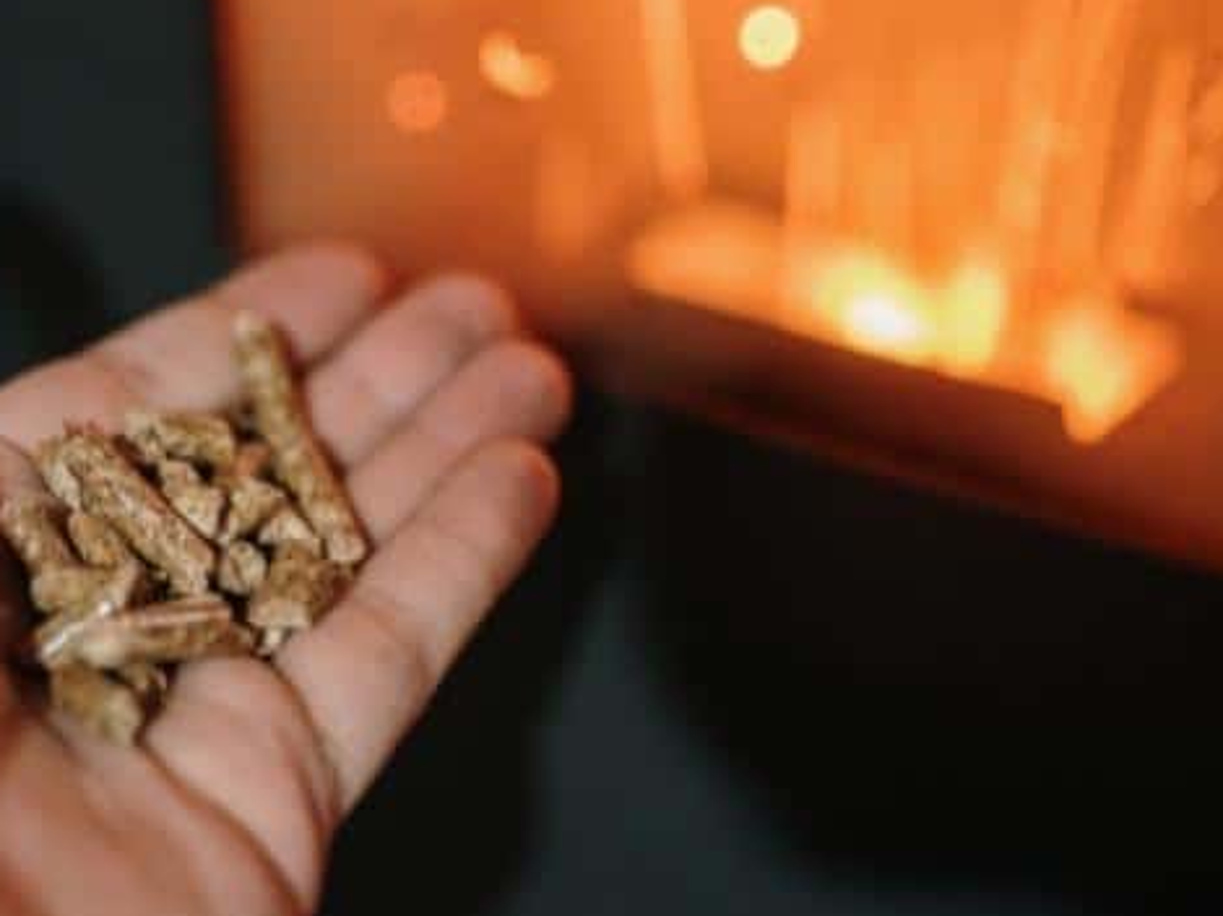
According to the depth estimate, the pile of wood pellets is 36.5 centimetres from the camera.
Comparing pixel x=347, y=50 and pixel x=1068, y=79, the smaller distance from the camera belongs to pixel x=1068, y=79.
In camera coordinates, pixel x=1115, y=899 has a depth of 36.1 centimetres.
